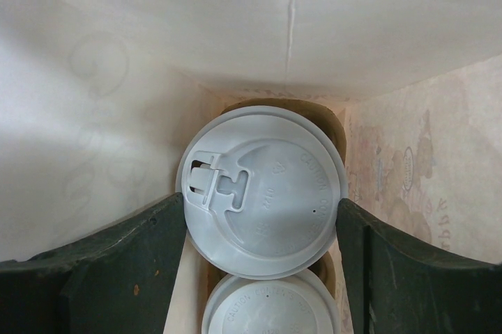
* **the white lid @ (262,187) depth from viewpoint:** 144 millimetres.
* **the white lid @ (262,187) width across:** 78 millimetres.
